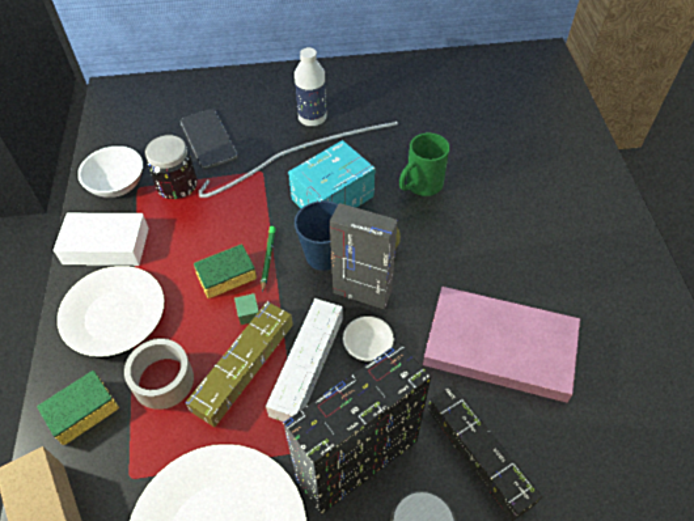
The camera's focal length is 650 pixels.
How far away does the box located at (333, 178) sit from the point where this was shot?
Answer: From where the picture was taken, the box located at (333, 178) is about 1132 millimetres away.
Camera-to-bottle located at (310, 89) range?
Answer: The camera is separated from the bottle located at (310, 89) by 1247 millimetres.
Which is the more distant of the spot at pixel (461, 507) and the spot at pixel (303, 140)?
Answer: Looking at the spot at pixel (461, 507) and the spot at pixel (303, 140), the one further back is the spot at pixel (303, 140).
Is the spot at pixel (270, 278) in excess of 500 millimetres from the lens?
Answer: Yes
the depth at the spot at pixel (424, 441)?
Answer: The range from the camera to the spot at pixel (424, 441) is 932 millimetres.
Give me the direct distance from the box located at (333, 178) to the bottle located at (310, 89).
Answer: As the crow flies, the box located at (333, 178) to the bottle located at (310, 89) is 224 millimetres.
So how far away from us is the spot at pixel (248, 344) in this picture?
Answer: Measured from the camera, the spot at pixel (248, 344) is 986 millimetres away.
